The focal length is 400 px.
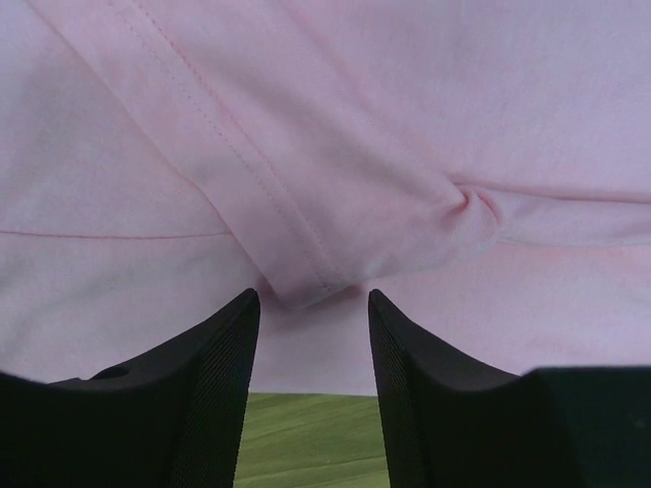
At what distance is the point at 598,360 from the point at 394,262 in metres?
0.12

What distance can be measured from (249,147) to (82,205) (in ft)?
0.21

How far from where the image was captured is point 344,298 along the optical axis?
6.49 inches

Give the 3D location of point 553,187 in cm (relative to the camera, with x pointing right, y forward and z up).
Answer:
(9.0, 15.7, 2.4)

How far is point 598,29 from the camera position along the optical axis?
138 mm

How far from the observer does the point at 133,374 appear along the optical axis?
0.237ft

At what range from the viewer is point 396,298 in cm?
16.8

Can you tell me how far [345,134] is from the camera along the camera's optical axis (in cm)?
14.2

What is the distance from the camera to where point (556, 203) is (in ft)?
0.52

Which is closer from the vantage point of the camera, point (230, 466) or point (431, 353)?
point (431, 353)

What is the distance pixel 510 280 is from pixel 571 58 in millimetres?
87

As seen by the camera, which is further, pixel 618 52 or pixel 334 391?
pixel 334 391

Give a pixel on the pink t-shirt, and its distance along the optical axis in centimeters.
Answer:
(427, 113), 14.2 centimeters

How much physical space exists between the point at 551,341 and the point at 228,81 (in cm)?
17.7

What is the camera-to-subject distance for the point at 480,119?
0.14 meters

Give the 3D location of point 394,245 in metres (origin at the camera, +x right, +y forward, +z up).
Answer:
(0.026, 0.159, 0.001)

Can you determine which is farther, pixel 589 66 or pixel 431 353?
pixel 589 66

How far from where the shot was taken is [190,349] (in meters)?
0.09
